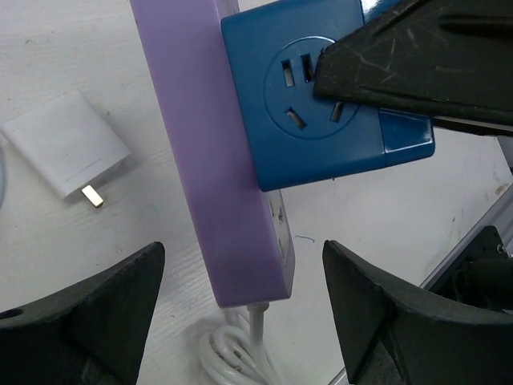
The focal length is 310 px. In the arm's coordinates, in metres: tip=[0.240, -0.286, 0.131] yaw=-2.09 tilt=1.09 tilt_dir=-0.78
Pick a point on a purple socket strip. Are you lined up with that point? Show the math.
Purple socket strip: pixel (241, 226)
Where the gripper would land if lowered vertically: (244, 246)
Error right in the image ≈ -0.013 m
Error up in the image ≈ 0.006 m
Image right, in the arm's axes = (cos(yaw), sin(yaw)) = (cos(-2.09), sin(-2.09)) = (-0.496, -0.868)
Image up, in the arm's axes = (-sin(yaw), cos(yaw)) = (0.868, -0.496)
Move = error right * image right + error up * image up = -0.013 * (-0.496, -0.868) + 0.006 * (0.868, -0.496) = (0.012, 0.008) m
Target = tip + move = (0.240, -0.286) + (0.012, 0.008) = (0.252, -0.278) m
Distance to move = sqrt(0.012^2 + 0.008^2) = 0.014 m
Lined up (within 0.02 m)? 0.014 < 0.02, so yes
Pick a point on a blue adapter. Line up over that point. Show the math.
Blue adapter: pixel (307, 139)
Where the gripper would land if lowered vertically: (244, 246)
Error right in the image ≈ -0.004 m
Error up in the image ≈ 0.032 m
Image right, in the arm's axes = (cos(yaw), sin(yaw)) = (cos(-2.09), sin(-2.09)) = (-0.496, -0.868)
Image up, in the arm's axes = (-sin(yaw), cos(yaw)) = (0.868, -0.496)
Move = error right * image right + error up * image up = -0.004 * (-0.496, -0.868) + 0.032 * (0.868, -0.496) = (0.030, -0.012) m
Target = tip + move = (0.240, -0.286) + (0.030, -0.012) = (0.270, -0.298) m
Distance to move = sqrt(0.030^2 + (-0.012)^2) = 0.032 m
Lined up already (within 0.02 m)? 0.032 >= 0.02, so no
